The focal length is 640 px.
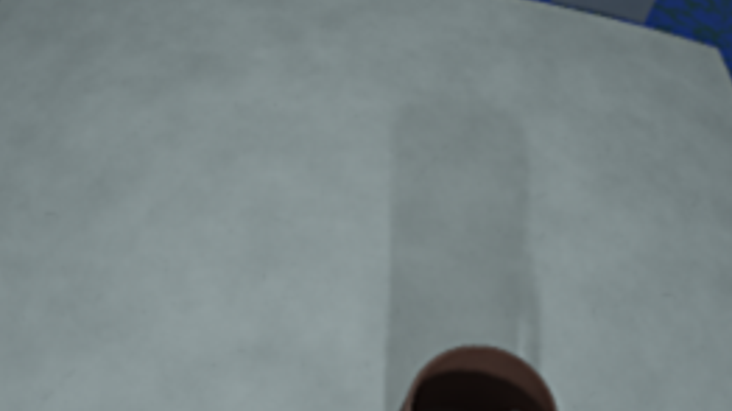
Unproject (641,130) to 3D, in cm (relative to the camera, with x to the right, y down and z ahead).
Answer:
(29.2, -8.6, 64.4)

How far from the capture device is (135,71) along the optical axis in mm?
616

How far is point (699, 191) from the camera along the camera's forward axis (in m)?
0.600

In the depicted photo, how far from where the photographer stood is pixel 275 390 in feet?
1.410

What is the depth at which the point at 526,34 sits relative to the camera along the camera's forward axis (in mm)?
719

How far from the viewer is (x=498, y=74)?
0.666 metres

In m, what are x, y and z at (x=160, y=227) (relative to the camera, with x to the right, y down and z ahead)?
(-0.166, 0.016, 0.503)

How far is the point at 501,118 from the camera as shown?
2.044 feet

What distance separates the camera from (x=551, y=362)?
46.5 cm

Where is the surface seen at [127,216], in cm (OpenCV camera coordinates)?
(-19.7, 0.6, 50.7)

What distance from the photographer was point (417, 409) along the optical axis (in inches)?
16.55

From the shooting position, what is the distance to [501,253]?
52.3cm
